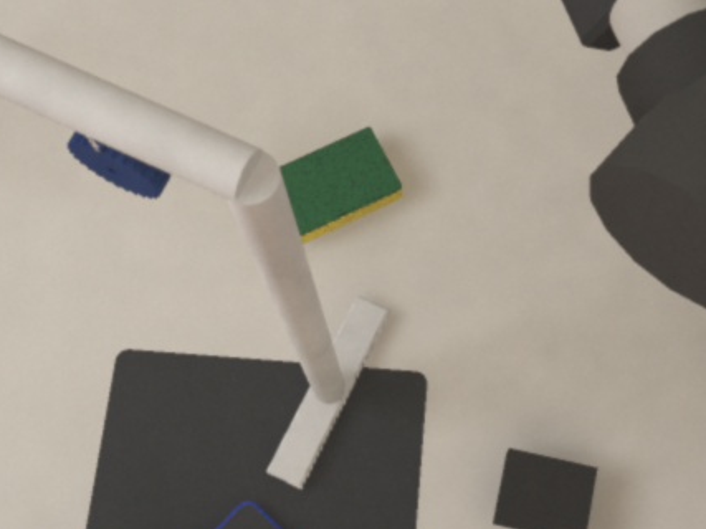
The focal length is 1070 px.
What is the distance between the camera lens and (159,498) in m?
0.849

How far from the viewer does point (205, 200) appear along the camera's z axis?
0.929 m

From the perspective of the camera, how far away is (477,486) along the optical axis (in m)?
0.837

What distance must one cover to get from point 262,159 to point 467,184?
1.581 feet

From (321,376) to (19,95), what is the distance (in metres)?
0.350

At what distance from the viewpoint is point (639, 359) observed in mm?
861

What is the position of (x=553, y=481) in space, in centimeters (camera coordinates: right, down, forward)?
(15.2, 16.5, 80.2)

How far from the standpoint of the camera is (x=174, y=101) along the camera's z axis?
0.962m

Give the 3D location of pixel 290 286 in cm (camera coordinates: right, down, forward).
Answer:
(-3.3, 1.2, 56.3)

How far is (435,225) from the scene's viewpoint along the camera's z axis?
2.984ft

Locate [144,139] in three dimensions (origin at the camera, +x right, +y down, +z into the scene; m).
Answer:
(-0.087, -0.052, 0.454)

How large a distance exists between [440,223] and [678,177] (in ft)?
1.410

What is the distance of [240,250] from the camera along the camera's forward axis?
0.913 metres

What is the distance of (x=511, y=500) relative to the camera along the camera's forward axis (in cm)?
80.0

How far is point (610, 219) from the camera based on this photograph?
56.5cm
